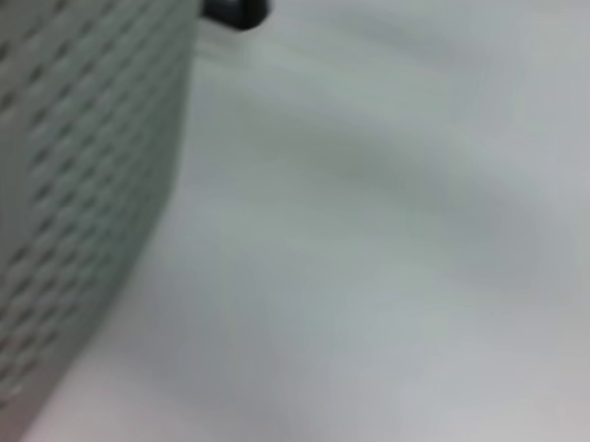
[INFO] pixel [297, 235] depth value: 0.307 m
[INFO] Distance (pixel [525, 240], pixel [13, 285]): 0.214 m
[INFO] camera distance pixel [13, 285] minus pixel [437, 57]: -0.241 m
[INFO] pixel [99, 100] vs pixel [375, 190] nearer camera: pixel [99, 100]
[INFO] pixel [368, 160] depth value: 0.348 m
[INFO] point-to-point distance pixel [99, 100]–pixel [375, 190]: 0.164 m
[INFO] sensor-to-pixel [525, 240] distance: 0.327 m
